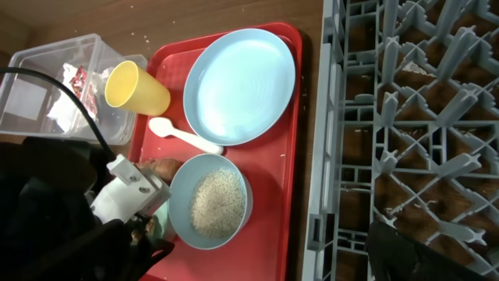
(1) Gripper needs to go left or right to reach the orange-brown stick at (160, 165)?
Solution: left
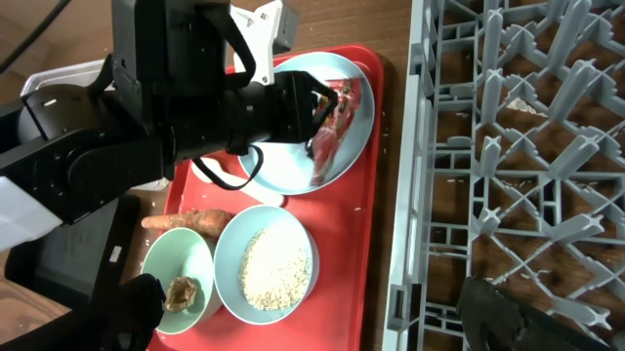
(2) Gripper needs to go left or right to reach the carrot stick at (190, 219)?
Solution: left
